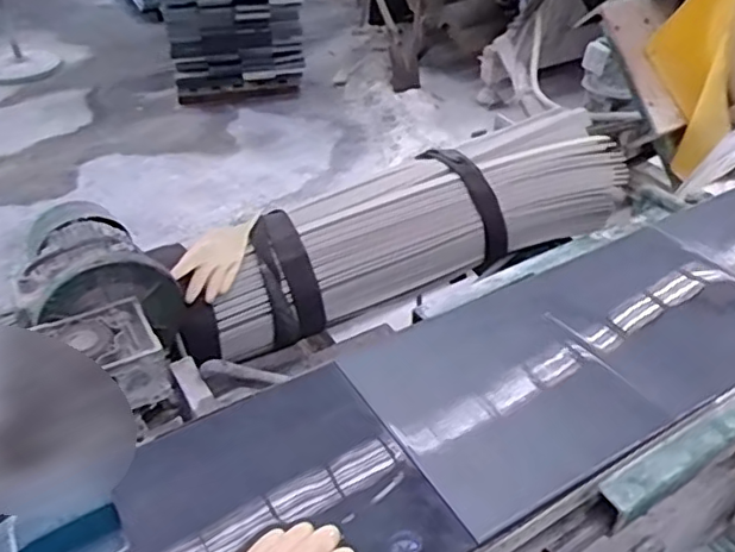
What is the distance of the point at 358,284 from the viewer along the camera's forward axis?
3.763ft

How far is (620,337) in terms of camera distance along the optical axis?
931mm

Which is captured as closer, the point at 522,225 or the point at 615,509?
the point at 615,509

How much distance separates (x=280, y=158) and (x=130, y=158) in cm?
47.5

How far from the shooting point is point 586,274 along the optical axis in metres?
0.994

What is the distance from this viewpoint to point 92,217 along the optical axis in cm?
91.9

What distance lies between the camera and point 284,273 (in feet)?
3.595

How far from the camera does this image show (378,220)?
1.168 metres

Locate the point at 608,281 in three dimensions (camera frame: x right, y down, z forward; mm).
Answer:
(348, 8, 981)

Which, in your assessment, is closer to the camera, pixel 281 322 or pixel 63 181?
pixel 281 322

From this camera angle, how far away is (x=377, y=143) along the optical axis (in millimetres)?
2418

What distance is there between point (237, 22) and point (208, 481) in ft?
6.006

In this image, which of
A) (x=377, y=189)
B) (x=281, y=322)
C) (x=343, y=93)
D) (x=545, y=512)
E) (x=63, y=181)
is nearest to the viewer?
(x=545, y=512)

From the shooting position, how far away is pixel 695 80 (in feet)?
4.346

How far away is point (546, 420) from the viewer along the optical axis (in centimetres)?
91.9

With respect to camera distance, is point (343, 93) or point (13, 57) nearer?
point (13, 57)

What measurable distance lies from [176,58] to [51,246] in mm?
1514

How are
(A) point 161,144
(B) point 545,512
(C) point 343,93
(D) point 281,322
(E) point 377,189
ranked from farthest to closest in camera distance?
(C) point 343,93, (A) point 161,144, (E) point 377,189, (D) point 281,322, (B) point 545,512

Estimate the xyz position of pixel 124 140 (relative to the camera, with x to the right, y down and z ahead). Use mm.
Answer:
(-767, -425, 2142)

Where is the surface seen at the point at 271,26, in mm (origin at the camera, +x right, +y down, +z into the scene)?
(-322, -837, 2283)

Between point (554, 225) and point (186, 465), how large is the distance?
2.686 ft

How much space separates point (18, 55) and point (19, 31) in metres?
0.070

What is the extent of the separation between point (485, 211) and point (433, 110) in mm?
1421
